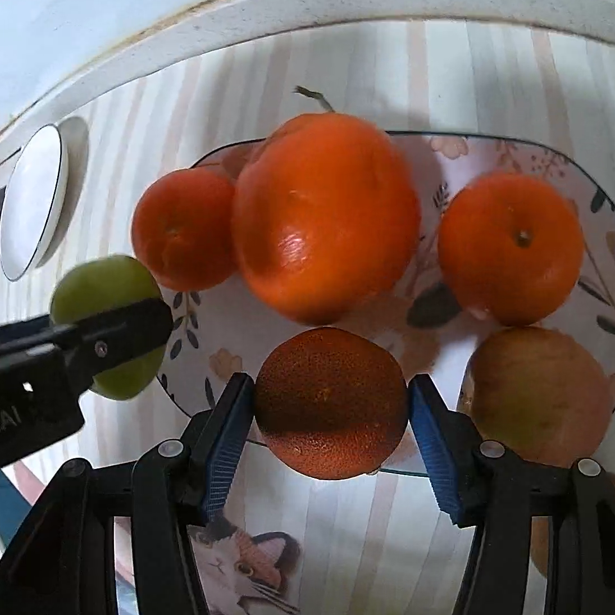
If your gaze crosses the photo side to side and lands on the dark orange at (x=330, y=402) earlier than the red-yellow apple, which edge is it heading toward, right or left?
[A] right
[B] left
-> [A]
Reading the image from its left edge, does the red-yellow apple come later than the dark orange at (x=330, y=402)?
[A] no
[B] yes
-> [B]
